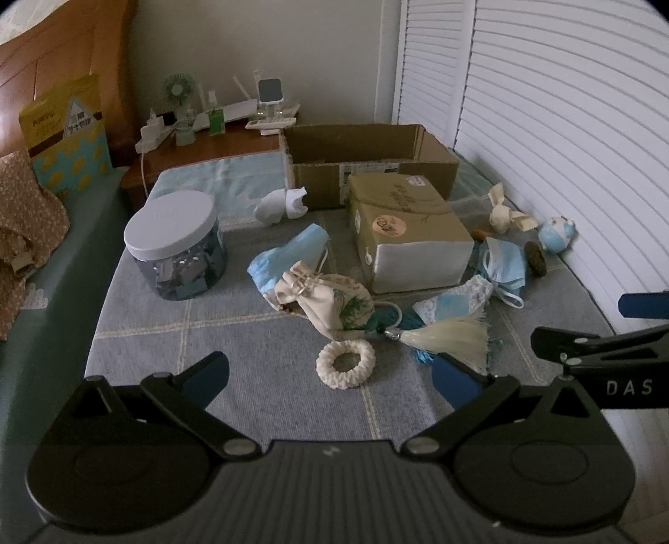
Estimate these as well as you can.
Operator: Width across the cream scrunchie, please. Report lengths in mm. Return JSON.
Robot: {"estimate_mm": 46}
Operator: In three-dimensional space, how far apart are the cream scrunchie located at (338, 380) and the nightstand located at (238, 140)? Report lengths in mm. Return JSON.
Robot: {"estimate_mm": 709}
Operator: Which one is closer to the lens, the cardboard box located at (324, 153) or the nightstand, in this image? Return JSON.
Robot: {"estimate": "cardboard box"}
